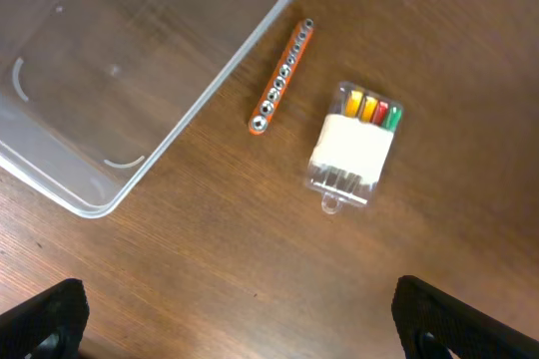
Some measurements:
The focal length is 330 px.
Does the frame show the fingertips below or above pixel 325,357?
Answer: above
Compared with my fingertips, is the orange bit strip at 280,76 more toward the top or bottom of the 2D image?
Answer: top
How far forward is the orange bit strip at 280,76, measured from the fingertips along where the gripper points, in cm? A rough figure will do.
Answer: approx. 26 cm
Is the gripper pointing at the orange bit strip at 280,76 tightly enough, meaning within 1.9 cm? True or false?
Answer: false
